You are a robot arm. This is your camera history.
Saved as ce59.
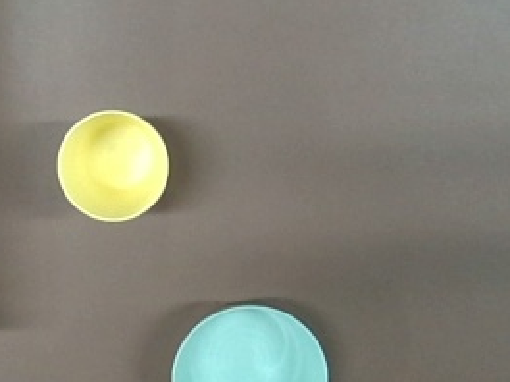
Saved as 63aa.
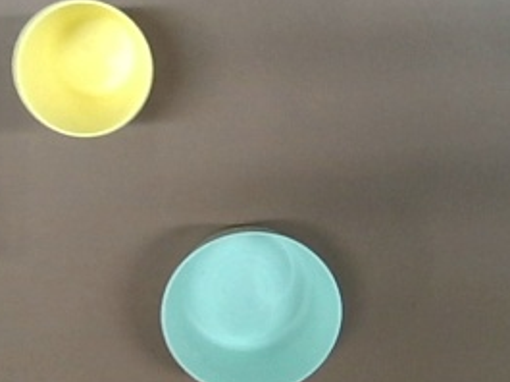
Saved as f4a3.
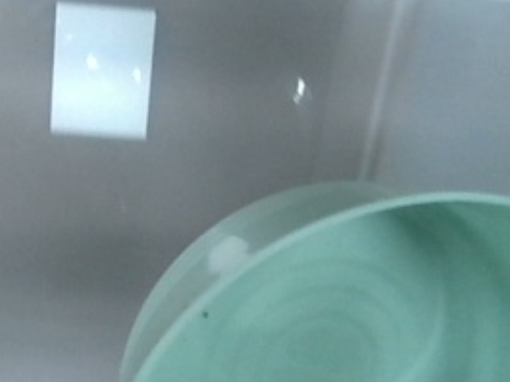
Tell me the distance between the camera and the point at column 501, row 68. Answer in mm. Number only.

221

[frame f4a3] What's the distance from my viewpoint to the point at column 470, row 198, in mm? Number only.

141

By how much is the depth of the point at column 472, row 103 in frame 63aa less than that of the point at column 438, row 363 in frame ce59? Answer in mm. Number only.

117

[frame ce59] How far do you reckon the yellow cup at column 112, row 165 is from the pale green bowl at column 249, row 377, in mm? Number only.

209

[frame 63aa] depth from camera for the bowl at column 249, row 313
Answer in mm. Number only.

548

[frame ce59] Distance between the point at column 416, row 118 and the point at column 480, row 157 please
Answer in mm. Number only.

61

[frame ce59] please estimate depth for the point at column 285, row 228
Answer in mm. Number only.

612

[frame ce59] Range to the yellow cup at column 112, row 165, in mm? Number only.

584

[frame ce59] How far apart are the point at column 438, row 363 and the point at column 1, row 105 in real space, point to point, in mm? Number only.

416

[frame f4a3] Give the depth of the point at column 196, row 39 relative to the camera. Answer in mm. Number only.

269

